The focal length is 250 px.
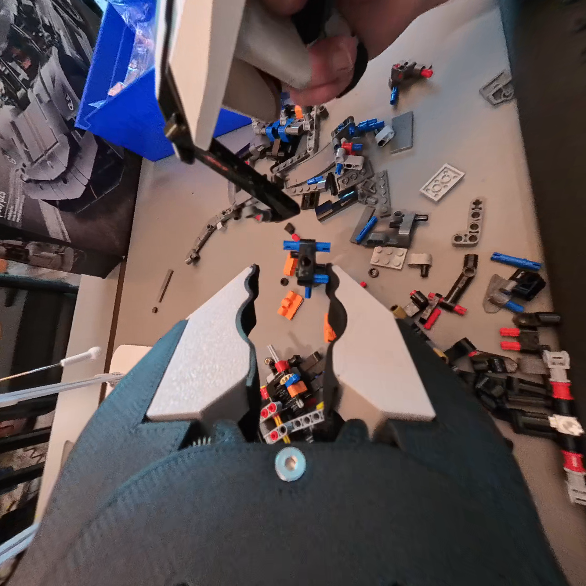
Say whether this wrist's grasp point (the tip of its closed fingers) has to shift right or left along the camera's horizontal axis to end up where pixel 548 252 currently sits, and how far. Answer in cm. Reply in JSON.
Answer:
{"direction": "right", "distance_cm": 14.5}

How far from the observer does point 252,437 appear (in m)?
0.212

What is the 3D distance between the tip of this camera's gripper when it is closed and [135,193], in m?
0.430

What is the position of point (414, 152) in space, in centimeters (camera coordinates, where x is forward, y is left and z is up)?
(19.7, -9.7, 11.3)

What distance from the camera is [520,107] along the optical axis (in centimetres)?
16.0

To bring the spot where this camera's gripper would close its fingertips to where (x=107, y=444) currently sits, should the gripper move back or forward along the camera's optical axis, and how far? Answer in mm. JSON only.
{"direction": "back", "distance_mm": 96}

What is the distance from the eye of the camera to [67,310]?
1.031 metres

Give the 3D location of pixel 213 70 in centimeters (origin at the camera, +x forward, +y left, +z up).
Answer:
(8.3, 2.7, 7.5)

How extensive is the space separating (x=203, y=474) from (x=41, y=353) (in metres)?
1.329

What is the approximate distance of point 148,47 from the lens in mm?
358

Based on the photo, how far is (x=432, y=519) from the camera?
4.2 centimetres

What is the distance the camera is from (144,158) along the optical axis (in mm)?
447

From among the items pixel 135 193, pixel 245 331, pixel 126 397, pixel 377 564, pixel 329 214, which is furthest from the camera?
pixel 135 193

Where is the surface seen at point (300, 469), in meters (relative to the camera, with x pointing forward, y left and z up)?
(0.049, -0.002, -0.036)

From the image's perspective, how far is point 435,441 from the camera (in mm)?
56

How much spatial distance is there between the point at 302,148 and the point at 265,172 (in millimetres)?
49

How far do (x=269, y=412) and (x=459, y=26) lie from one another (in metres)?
0.335

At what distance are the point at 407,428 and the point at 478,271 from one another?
148 millimetres

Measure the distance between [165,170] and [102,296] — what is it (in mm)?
245

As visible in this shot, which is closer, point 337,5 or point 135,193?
point 337,5

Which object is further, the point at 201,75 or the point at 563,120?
the point at 563,120

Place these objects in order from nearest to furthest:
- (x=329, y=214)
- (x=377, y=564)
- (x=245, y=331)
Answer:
(x=377, y=564) < (x=245, y=331) < (x=329, y=214)

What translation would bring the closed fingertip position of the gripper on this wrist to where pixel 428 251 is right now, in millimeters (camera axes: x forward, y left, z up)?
(28, -99, 15)

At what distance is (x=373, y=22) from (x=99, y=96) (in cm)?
41.0

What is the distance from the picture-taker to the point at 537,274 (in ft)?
0.454

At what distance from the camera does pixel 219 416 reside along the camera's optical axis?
65 mm

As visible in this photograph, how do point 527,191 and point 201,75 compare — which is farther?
point 527,191
